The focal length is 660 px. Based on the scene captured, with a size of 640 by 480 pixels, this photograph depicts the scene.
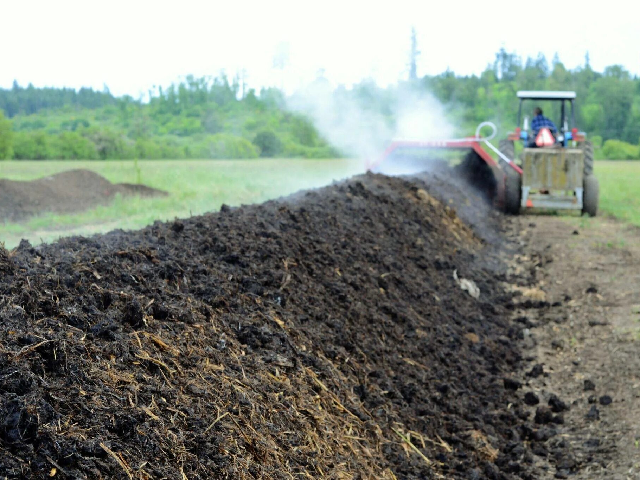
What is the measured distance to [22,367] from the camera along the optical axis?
2.48 metres

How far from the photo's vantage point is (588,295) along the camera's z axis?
7.67 meters

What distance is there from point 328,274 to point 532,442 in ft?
6.50

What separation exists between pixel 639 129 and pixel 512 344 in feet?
176

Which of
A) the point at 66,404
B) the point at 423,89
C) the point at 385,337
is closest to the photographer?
the point at 66,404

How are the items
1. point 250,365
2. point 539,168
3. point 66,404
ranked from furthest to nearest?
point 539,168 > point 250,365 > point 66,404

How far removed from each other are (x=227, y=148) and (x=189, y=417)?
102 feet

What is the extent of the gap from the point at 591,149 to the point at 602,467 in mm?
12227

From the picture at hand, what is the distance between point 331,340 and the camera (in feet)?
14.3

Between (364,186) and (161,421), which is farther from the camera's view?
(364,186)

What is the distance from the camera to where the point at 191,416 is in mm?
2687

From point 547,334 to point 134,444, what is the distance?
16.5 feet

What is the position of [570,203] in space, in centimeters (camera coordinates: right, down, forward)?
(522, -77, 1376)

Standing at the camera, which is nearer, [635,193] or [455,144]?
[455,144]

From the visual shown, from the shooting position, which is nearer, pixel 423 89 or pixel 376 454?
pixel 376 454

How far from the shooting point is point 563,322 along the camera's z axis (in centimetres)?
681

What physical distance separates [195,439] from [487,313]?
4.89 meters

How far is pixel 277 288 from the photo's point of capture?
179 inches

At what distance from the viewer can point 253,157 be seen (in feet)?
109

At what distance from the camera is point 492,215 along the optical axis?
13.6 m

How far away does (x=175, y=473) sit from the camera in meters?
2.37

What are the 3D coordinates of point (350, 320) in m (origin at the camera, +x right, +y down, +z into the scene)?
(0.23, 0.59, 4.87)

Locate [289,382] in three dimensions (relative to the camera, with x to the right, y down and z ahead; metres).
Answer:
(-0.16, 0.75, 3.49)
